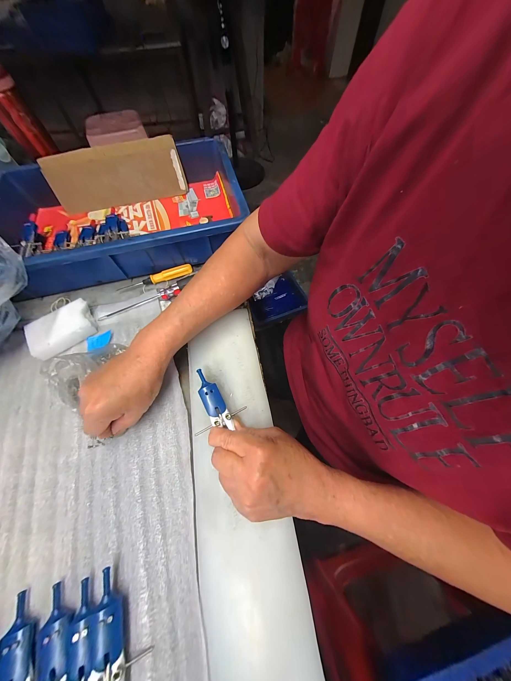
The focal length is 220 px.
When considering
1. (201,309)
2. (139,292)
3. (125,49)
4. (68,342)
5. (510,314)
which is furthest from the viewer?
(125,49)

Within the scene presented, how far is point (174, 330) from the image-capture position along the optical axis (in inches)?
9.27

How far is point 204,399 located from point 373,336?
0.179 m

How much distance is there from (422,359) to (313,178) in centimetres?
16.7

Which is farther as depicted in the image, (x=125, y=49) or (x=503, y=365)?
(x=125, y=49)

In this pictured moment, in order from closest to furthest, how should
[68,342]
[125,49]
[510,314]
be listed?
[510,314] → [68,342] → [125,49]

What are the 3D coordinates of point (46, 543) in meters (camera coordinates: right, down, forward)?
(-0.203, 0.198, 0.211)

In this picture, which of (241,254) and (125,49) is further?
(125,49)

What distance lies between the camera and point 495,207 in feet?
0.360

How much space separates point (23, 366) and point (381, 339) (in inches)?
17.57

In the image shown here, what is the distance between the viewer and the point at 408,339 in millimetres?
152

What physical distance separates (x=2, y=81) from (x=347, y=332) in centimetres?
65.6

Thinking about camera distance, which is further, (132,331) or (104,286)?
(104,286)

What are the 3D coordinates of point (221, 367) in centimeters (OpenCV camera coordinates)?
(-4.5, 3.5, 28.3)

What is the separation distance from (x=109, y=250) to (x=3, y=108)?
0.356 m

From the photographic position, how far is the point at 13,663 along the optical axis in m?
0.169

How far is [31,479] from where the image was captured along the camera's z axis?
0.236 metres

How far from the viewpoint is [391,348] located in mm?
167

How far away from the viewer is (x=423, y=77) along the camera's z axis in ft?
0.362

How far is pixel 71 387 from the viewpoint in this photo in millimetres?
266

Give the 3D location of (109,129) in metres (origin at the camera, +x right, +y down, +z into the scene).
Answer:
(-0.724, -1.046, 1.075)

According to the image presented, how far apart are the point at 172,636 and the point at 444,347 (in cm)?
31.2

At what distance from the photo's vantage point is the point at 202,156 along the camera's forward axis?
0.455 metres
